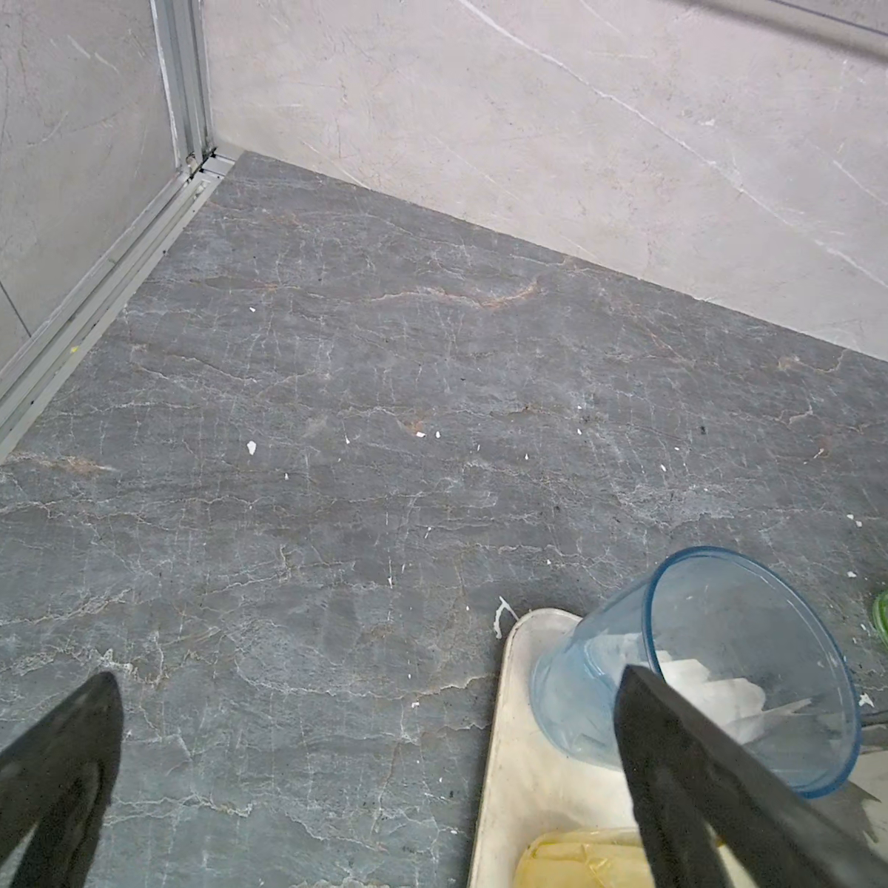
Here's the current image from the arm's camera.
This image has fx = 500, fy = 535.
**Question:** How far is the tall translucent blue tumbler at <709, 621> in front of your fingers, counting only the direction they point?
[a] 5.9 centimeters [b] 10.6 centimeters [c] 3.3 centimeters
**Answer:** b

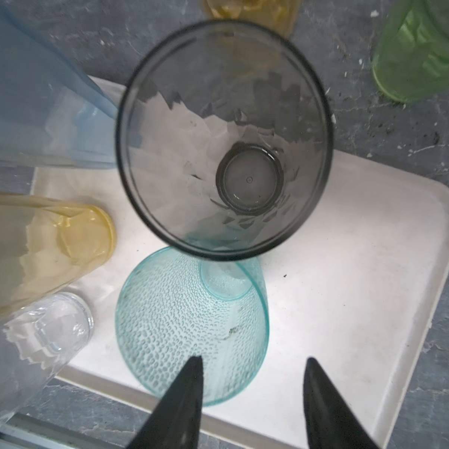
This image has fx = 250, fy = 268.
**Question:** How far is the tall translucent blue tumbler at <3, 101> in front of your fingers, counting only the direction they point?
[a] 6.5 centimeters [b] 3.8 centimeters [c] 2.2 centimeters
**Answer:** a

